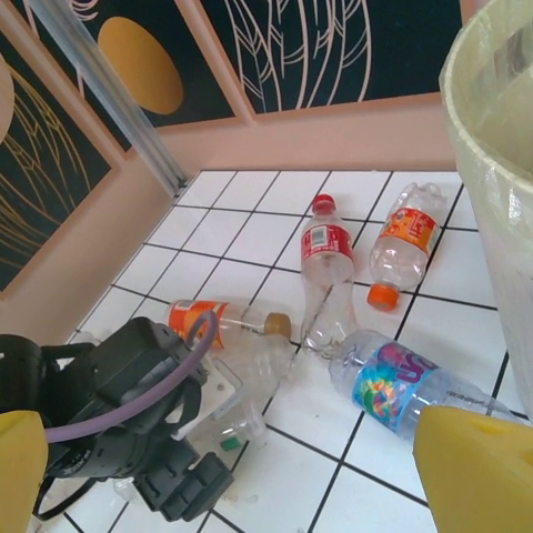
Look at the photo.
### As seen from the camera, a string stretched from the bottle at pixel (403, 247) to the gripper would run in which direction, right or left?
left

### If the gripper slid straight sideways into the bottle at pixel (403, 247), which side of the bottle at pixel (403, 247), as the camera sees it, would not take the hit, left or right?
right

